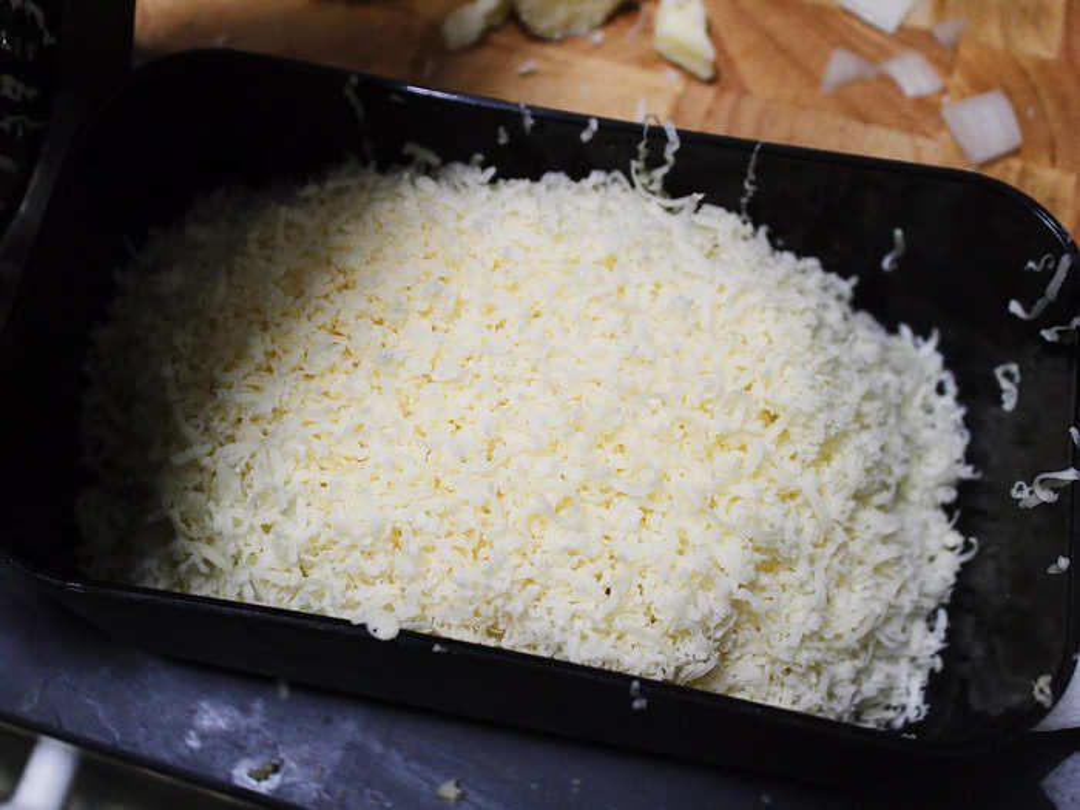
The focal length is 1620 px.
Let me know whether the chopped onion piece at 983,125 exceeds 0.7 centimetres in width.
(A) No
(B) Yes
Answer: B
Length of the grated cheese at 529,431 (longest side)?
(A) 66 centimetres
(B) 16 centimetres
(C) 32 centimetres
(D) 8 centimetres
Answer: B
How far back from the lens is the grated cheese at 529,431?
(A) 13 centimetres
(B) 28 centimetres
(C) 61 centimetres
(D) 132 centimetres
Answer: B
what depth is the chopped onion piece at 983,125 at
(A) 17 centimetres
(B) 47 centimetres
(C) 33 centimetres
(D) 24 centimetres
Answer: C
